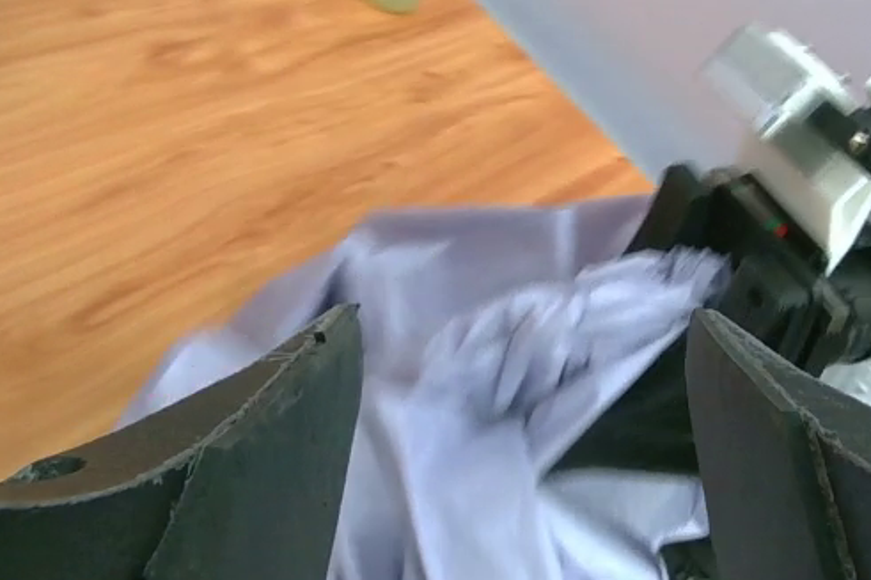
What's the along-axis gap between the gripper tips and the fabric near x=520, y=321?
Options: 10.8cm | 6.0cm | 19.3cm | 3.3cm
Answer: 6.0cm
